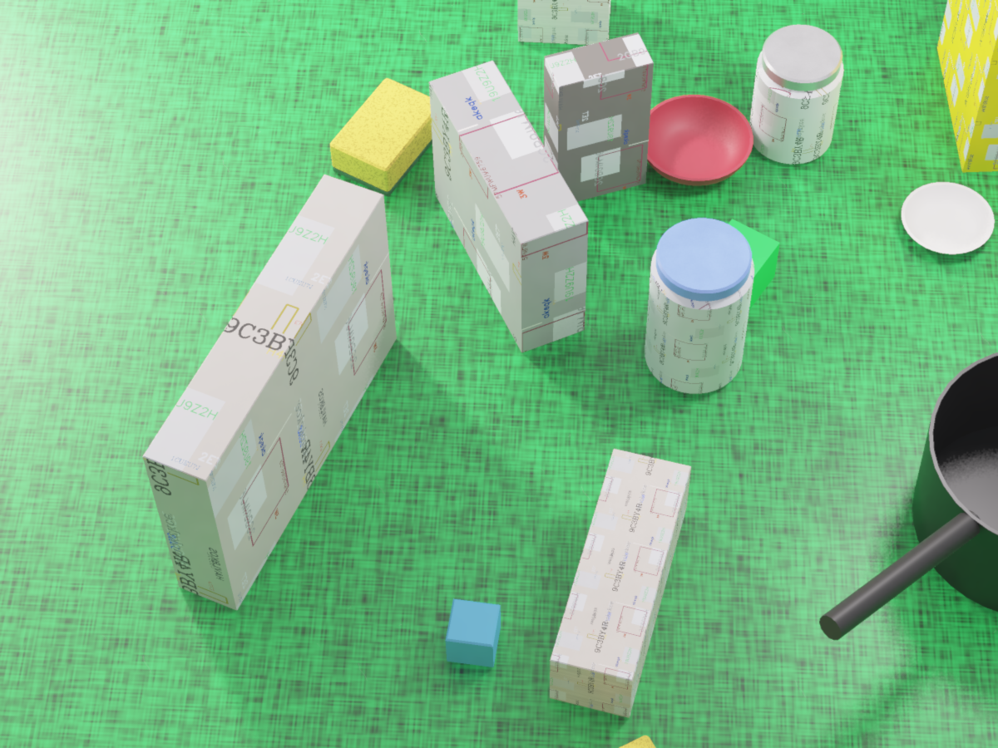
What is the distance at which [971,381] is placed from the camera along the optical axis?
1.795 meters

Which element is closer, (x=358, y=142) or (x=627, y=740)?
(x=627, y=740)

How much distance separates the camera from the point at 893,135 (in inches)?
81.59

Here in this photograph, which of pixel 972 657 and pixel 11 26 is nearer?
pixel 972 657

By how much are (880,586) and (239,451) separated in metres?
0.507

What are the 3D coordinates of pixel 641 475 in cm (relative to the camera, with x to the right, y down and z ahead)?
(11.9, 8.5, 177.4)

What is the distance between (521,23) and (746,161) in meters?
0.271

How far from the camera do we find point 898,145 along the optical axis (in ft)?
6.777

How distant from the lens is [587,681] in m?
1.690

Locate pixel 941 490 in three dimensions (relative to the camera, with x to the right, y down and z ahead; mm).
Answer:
(358, 95, 1719)

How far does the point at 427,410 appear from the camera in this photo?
1.896 m

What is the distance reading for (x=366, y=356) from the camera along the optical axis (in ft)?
6.156

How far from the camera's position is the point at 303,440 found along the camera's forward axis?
70.61 inches

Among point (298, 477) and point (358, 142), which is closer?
point (298, 477)

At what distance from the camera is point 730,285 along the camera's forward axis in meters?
1.782

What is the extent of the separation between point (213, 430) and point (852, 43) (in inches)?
33.60

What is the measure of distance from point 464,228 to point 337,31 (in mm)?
315
